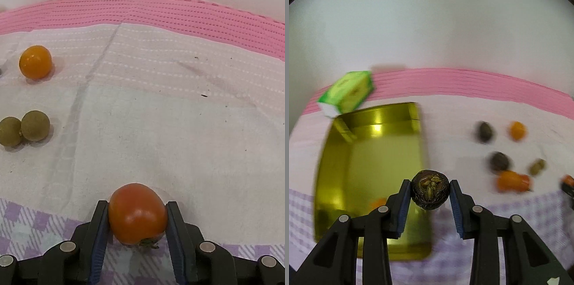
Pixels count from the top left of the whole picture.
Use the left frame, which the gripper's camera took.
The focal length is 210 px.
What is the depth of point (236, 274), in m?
0.065
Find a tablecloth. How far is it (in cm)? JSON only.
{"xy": [203, 133], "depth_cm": 15.6}
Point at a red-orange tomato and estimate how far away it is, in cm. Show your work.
Position in the image: (136, 213)
Endpoints: (108, 214), (166, 214)
Apparent span = 166 - 108 = 58 px
Real span ~ 3.0 cm
Depth = focal length * real span / apparent span = 210 * 3.0 / 58 = 10.9 cm
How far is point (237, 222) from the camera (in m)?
0.122
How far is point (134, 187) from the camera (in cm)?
11.3
